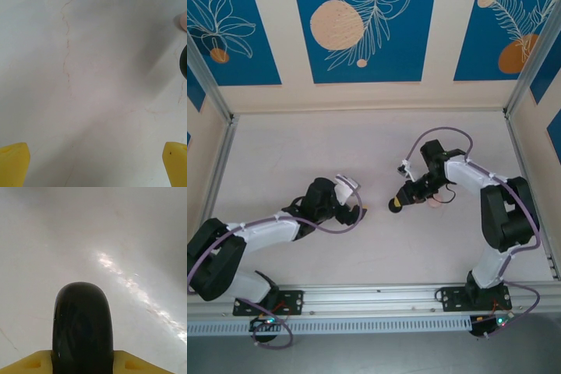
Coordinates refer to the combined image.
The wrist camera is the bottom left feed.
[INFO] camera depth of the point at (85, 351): 8.1 centimetres
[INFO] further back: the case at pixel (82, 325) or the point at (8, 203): the point at (8, 203)
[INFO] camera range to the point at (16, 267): 24.3 centimetres
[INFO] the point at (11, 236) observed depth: 24.1 centimetres
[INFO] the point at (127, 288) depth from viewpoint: 16.9 centimetres
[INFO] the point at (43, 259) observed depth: 21.7 centimetres
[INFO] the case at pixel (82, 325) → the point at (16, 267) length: 17.7 centimetres
